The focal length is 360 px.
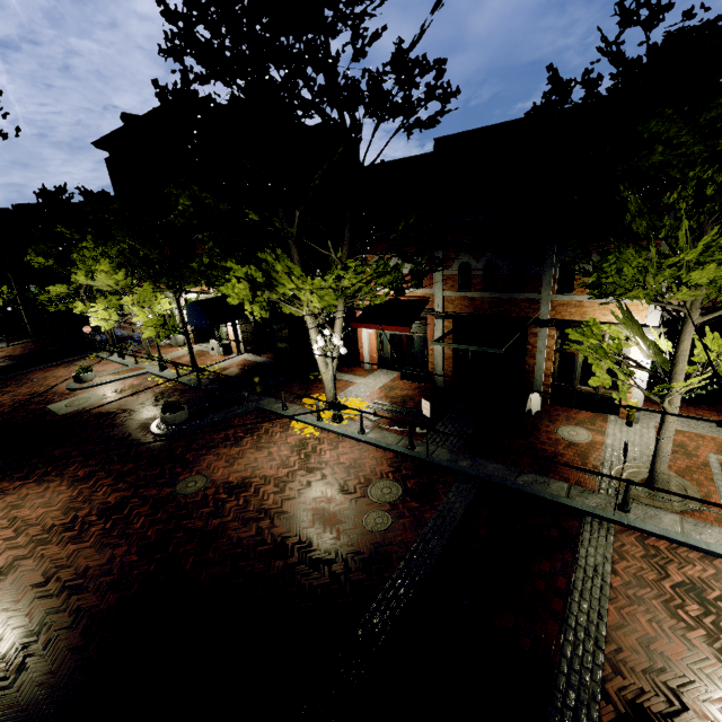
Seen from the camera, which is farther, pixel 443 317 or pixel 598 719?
pixel 443 317

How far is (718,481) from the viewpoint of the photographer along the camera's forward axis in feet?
30.7

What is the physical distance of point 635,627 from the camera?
6367 millimetres

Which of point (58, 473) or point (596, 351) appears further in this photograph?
point (58, 473)

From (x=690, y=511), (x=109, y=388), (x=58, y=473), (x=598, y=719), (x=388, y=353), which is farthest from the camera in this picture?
(x=109, y=388)

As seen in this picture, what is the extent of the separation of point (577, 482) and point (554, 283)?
651 centimetres

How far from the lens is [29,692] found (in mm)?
6211

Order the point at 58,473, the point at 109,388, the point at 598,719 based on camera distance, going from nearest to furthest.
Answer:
the point at 598,719
the point at 58,473
the point at 109,388

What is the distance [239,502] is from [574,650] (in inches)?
325

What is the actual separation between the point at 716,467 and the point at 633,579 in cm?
522

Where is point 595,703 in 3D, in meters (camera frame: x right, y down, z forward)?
(3.53, 5.16, 5.44)

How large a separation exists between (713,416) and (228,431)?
56.7 feet

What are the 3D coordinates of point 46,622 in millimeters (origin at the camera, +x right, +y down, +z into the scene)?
(-6425, 5341, 7383)

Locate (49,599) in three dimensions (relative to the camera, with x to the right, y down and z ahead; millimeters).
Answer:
(-6794, 5197, 7863)

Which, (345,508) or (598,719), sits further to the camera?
(345,508)

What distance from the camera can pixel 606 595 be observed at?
6.96 meters

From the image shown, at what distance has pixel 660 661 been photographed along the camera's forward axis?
5.87 meters

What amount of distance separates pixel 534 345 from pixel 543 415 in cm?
259

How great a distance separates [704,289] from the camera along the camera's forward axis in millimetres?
7578

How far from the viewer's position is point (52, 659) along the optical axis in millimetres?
6688

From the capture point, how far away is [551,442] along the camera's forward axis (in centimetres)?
1157

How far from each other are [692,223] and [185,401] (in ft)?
60.9

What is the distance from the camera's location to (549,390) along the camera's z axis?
44.8 feet
